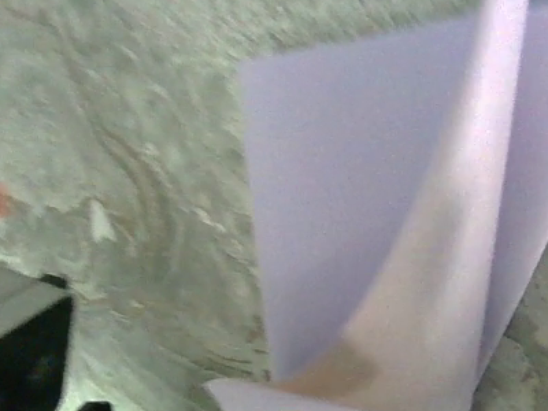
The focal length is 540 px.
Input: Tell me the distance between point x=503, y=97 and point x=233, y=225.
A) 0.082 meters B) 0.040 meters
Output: A)
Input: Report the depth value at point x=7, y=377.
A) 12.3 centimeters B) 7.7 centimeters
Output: A)
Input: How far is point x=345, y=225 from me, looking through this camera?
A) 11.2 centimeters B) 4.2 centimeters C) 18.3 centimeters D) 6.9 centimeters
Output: A)
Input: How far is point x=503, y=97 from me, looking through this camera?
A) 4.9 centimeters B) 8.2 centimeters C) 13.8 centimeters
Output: B)
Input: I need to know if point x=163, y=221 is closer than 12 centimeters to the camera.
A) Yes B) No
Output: B)
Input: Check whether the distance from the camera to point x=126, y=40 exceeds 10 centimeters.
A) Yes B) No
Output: A)
